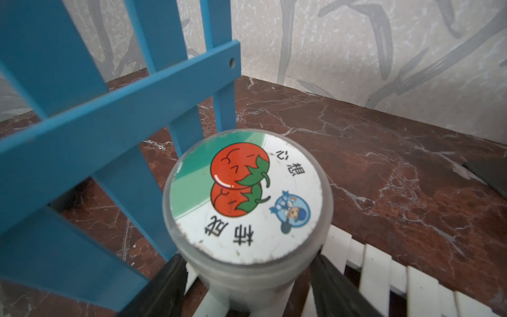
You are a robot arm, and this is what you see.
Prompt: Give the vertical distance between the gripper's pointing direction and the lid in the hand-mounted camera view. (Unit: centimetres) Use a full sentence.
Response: Relative to where the jaws point in the wrist view, the lid is 3.8 centimetres up.

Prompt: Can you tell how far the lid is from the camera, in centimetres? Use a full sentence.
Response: Relative to the camera, the lid sits at a depth of 8.2 centimetres.

